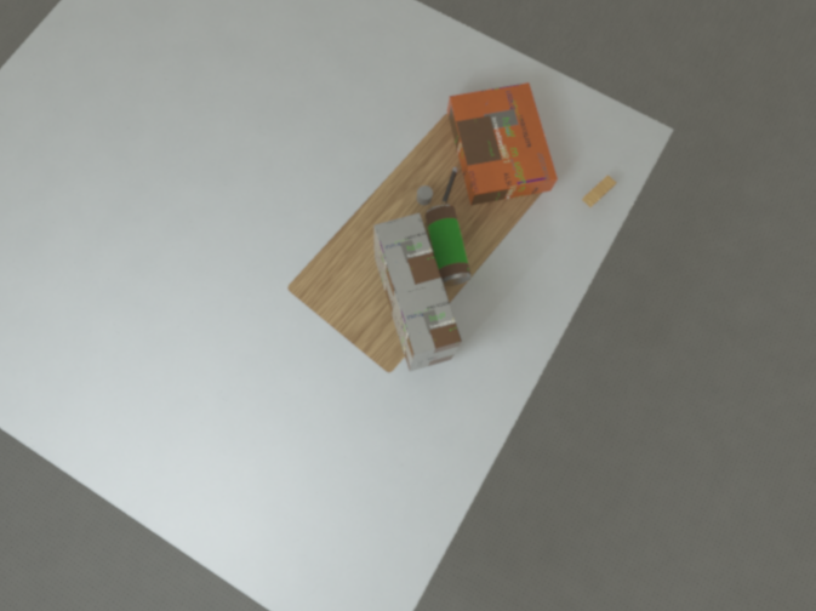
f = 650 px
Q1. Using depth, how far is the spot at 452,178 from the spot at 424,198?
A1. 71 mm.

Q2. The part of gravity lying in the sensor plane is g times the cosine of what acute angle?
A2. 74 degrees.

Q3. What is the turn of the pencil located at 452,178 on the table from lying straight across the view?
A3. 72 degrees.

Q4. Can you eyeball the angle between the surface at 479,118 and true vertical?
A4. 90 degrees.

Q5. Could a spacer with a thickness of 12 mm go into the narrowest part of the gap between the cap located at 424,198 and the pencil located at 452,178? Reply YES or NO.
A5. YES.

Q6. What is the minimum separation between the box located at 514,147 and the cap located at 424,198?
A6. 65 mm.

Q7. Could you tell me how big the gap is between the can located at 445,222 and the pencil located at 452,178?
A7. 7 mm.

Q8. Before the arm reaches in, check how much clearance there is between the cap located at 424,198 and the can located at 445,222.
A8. 24 mm.

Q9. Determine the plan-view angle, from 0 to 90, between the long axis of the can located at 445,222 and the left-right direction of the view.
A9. 78 degrees.

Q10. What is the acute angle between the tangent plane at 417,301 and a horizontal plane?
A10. 0 degrees.

